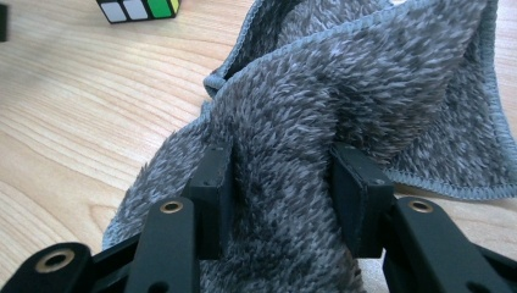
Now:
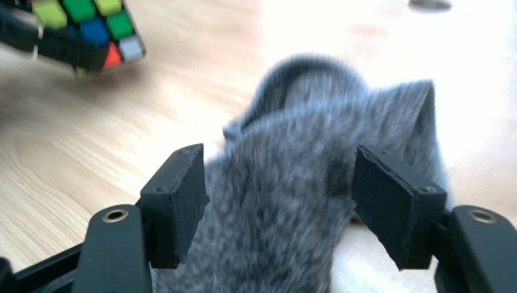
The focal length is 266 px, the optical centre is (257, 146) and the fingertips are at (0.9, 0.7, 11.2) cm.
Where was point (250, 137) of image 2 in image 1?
[231, 89]
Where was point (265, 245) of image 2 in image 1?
[272, 230]
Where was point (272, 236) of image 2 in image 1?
[281, 217]
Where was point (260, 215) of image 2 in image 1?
[257, 191]
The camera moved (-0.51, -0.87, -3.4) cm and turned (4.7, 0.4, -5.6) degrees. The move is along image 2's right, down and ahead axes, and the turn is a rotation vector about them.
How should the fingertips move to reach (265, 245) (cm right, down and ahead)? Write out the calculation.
Same point in image 1: (272, 230)
Lens distortion: small, but the shift is too small to rely on once the turn is undone
Depth by eye ≈ 13.3 cm
Right of the camera = (x - centre x) · depth / focal length = (265 - 257) · 13.3 / 266 = 0.4 cm
Down from the camera = (y - centre y) · depth / focal length = (245 - 146) · 13.3 / 266 = 5.0 cm
From the fingertips = (right, down, depth) - fingertips = (0.4, 5.0, 13.3) - (0.9, 0.7, 11.2) = (-0.5, 4.3, 2.1) cm
Is that point where the fingertips would close? no
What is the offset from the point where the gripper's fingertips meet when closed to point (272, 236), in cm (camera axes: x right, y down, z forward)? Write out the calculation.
Same point in image 1: (281, 217)
Lens distortion: small
Corrected for the turn = (281, 217) rotated by (-4.7, -0.4, 5.6) degrees = (271, 243)
Disparity in y = 243 - 236 = 7 px, too small to triangulate
Depth by eye ≈ 13.3 cm
Right of the camera = (x - centre x) · depth / focal length = (272 - 257) · 13.3 / 266 = 0.8 cm
Down from the camera = (y - centre y) · depth / focal length = (236 - 146) · 13.3 / 266 = 4.5 cm
From the fingertips = (right, down, depth) - fingertips = (0.8, 4.5, 13.3) - (0.9, 0.7, 11.2) = (-0.1, 3.8, 2.1) cm
Is that point where the fingertips would close? no
